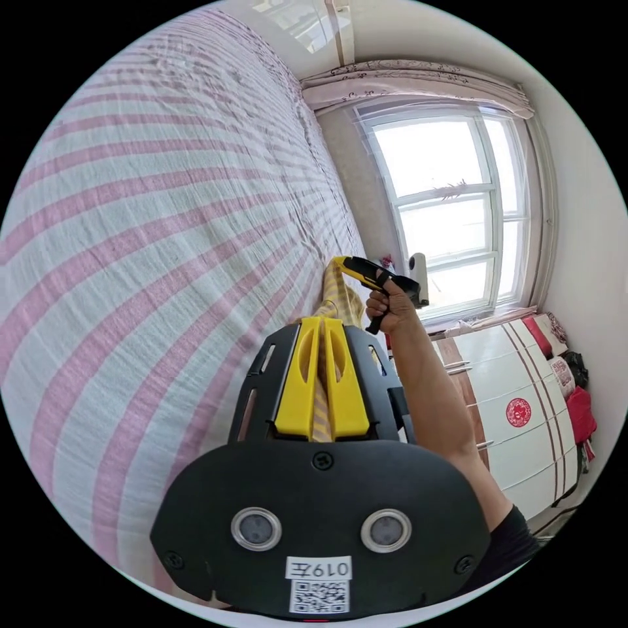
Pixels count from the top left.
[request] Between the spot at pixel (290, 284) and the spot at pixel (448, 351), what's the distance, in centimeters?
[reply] 244.5 centimeters
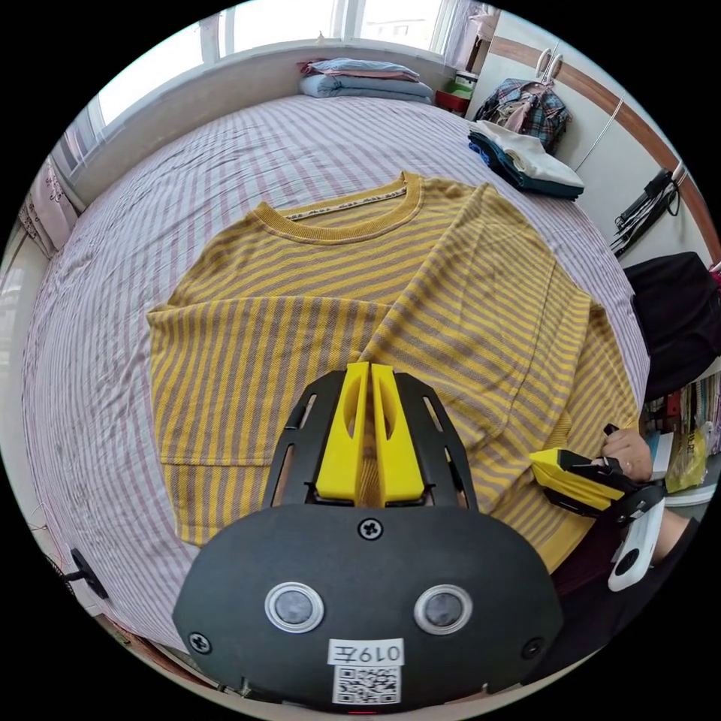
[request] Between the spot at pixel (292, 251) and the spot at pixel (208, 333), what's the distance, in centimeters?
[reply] 13.3 centimeters
